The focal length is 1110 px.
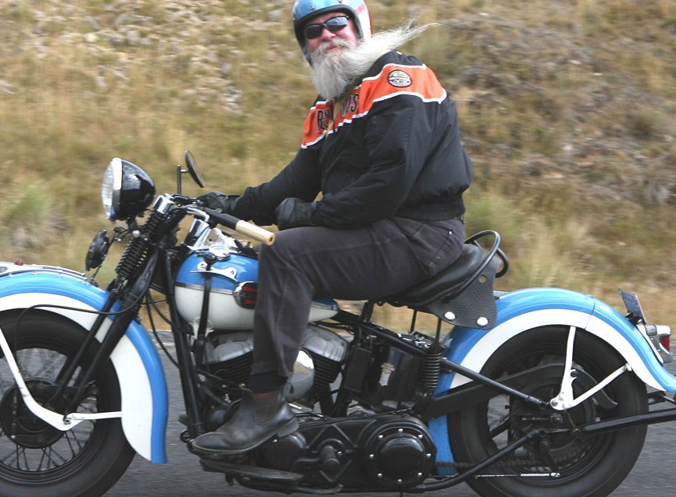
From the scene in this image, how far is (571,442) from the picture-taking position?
14.6 feet

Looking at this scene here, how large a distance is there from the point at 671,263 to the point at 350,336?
24.1 feet

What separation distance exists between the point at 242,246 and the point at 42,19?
10393mm

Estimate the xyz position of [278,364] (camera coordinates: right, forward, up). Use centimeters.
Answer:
(-22, 400, -42)

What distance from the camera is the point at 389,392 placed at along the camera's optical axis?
434 centimetres

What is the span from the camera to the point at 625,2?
14.9 m

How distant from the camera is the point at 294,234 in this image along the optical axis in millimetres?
4071

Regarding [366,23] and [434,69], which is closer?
[366,23]

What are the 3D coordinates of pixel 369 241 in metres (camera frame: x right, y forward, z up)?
(0.12, 4.11, 0.02)

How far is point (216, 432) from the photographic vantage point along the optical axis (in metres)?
4.07

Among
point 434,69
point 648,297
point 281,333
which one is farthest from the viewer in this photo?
point 434,69

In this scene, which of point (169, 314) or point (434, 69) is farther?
point (434, 69)

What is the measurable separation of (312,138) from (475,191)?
7.06 meters

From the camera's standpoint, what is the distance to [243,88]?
13036 millimetres

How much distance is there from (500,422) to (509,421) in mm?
55

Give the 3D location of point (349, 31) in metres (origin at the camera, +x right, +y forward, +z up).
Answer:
(0.04, 4.19, 0.82)

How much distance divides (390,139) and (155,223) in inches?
36.8

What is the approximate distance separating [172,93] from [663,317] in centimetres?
644

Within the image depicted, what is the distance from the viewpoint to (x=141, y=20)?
14037 millimetres

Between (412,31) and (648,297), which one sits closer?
(412,31)

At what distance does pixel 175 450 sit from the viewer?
513cm

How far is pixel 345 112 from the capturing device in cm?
419

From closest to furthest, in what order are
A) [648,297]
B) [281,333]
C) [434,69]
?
1. [281,333]
2. [648,297]
3. [434,69]
